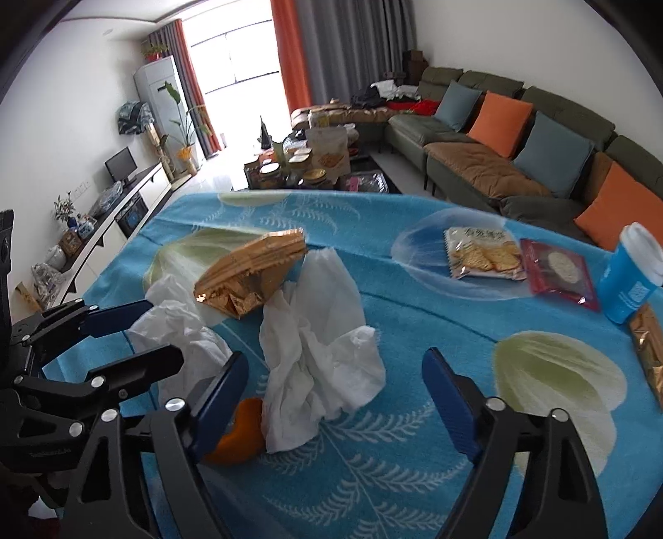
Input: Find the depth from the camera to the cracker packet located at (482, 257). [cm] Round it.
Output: Maybe 17 cm.
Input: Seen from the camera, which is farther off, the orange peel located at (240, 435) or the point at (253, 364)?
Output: The farther one is the point at (253, 364).
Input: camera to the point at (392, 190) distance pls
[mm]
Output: Looks like 828 mm.
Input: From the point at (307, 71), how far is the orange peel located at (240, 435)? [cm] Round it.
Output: roughly 367 cm
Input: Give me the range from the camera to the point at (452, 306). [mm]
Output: The camera is 151 mm from the point at (452, 306).
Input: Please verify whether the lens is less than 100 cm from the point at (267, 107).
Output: No.
